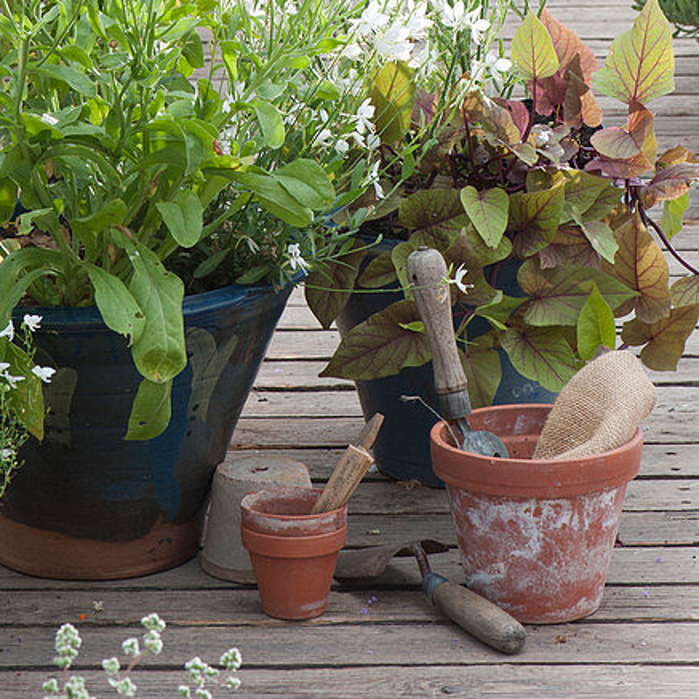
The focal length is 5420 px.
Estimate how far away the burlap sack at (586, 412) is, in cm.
459.4
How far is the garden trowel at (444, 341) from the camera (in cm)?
459.9
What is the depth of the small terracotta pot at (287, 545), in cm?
456.5
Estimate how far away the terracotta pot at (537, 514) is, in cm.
455.2
